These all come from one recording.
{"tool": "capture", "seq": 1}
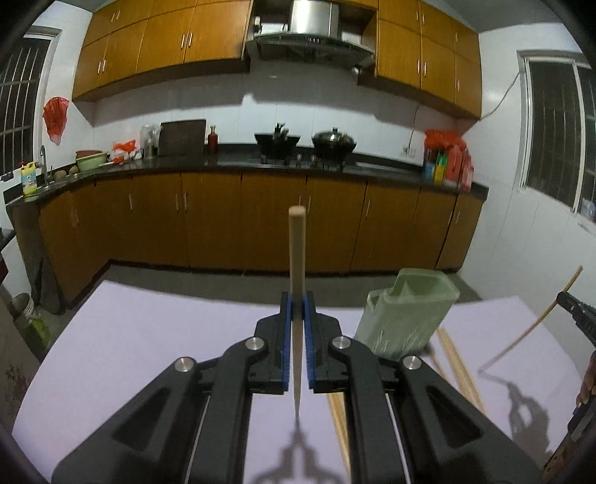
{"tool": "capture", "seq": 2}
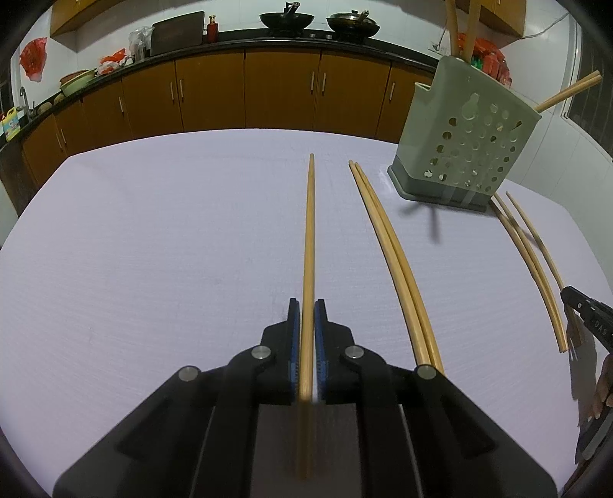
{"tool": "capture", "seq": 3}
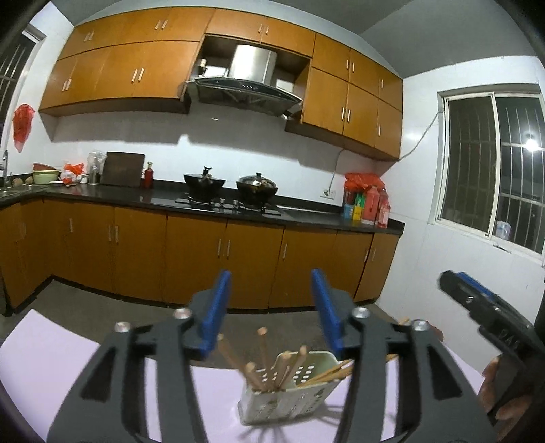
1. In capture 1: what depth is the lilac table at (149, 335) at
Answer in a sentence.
From where the picture was taken, the lilac table at (149, 335) is about 0.32 meters away.
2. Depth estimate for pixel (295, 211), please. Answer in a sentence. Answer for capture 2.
From the lens, pixel (295, 211) is about 0.19 meters away.
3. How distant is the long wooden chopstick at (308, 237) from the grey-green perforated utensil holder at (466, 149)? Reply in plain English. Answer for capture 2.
Straight-line distance, the grey-green perforated utensil holder at (466, 149) to the long wooden chopstick at (308, 237): 0.17 meters.
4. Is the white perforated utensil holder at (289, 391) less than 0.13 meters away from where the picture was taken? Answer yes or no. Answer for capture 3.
No.
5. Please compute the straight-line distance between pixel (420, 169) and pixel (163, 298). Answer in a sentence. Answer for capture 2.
The distance of pixel (420, 169) from pixel (163, 298) is about 0.23 meters.
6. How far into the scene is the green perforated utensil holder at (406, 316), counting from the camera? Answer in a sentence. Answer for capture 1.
The distance from the camera to the green perforated utensil holder at (406, 316) is 0.28 meters.
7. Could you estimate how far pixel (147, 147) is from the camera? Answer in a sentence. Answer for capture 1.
The camera sees pixel (147, 147) at a depth of 1.53 meters.
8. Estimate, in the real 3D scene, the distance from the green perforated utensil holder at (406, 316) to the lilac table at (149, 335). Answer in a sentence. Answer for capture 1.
Going straight from the green perforated utensil holder at (406, 316) to the lilac table at (149, 335) covers 0.42 meters.
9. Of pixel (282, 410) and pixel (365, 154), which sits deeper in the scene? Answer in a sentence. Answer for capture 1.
For pixel (282, 410) versus pixel (365, 154), the deeper object is pixel (365, 154).
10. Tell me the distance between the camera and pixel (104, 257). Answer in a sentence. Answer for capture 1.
The distance from the camera to pixel (104, 257) comes out to 1.36 meters.
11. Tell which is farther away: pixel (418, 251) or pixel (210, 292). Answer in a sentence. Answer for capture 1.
Of pixel (418, 251) and pixel (210, 292), the one farther from the camera is pixel (418, 251).
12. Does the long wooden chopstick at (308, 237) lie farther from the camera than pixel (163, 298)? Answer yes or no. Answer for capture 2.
Yes.
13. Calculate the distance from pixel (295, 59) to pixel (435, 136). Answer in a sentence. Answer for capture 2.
Measured in 3D, the distance from pixel (295, 59) to pixel (435, 136) is 1.15 meters.
